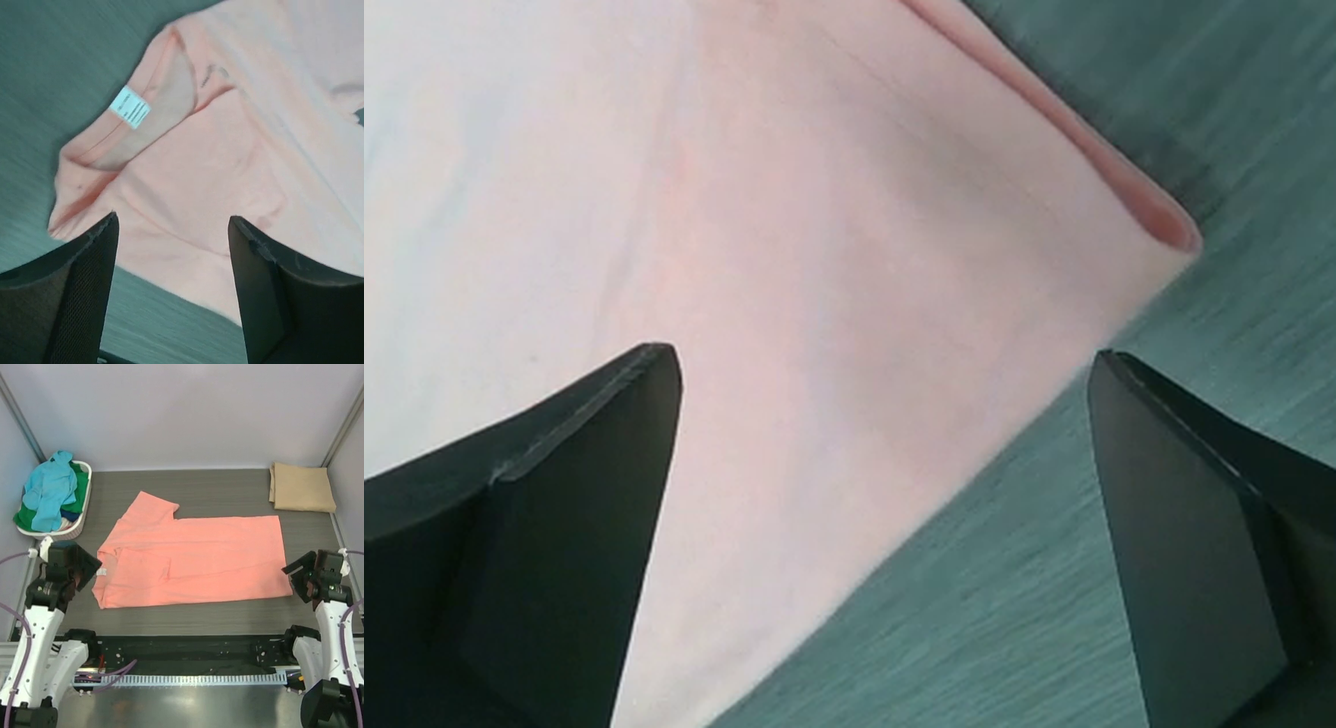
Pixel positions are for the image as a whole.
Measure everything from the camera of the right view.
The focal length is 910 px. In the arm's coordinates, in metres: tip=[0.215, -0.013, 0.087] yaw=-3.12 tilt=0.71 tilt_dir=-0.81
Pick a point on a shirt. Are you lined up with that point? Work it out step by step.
Shirt: at (500, 118)
Going straight down, the gripper lands at: (1044, 231)
Gap right in the picture ≈ -0.181 m
Gap up in the picture ≈ 0.007 m
Picture right, in the arm's axes = (cos(yaw), sin(yaw)) = (cos(-3.12), sin(-3.12)) = (-1.000, -0.022)
Picture up, in the arm's axes = (-sin(yaw), cos(yaw)) = (0.022, -1.000)
Move = gap right · picture right + gap up · picture up = -0.181 · (-1.000, -0.022) + 0.007 · (0.022, -1.000) = (0.181, -0.003) m
Goal = tip + move = (0.215, -0.013) + (0.181, -0.003) = (0.396, -0.016) m
Length of the move = √(0.181² + (-0.003)²) = 0.181 m
Lined up (within 0.02 m)? 0.181 ≥ 0.02, so no
